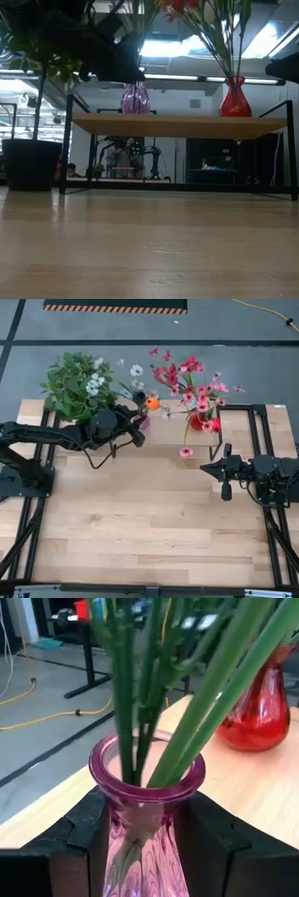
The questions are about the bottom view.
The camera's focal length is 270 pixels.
<question>What depth does the camera see the spot at [12, 618] at?</question>
<answer>3.576 meters.</answer>
<question>What distance separates the purple vase at [146, 816] from the camera?</question>
<answer>0.090 meters.</answer>
<question>Compare the spot at [103, 692] with the spot at [121, 770]: which one is closer to the camera?</question>
<answer>The spot at [121, 770].</answer>
<question>Along the viewing direction, how far away is the spot at [225, 819]?</question>
<answer>0.077 meters.</answer>
<question>What's the camera depth reading for the spot at [65, 830]?</question>
<answer>0.065 meters.</answer>
<question>Using depth, how far is the spot at [225, 819] from the purple vase at [146, 816]?</question>
<answer>0.025 meters.</answer>
<question>What's the z-distance of the spot at [285, 745] from the camera?</question>
<answer>0.297 meters.</answer>
<question>How far would I have to move to get from the spot at [121, 770] to the spot at [52, 834] in a straight line?</question>
<answer>0.041 meters.</answer>
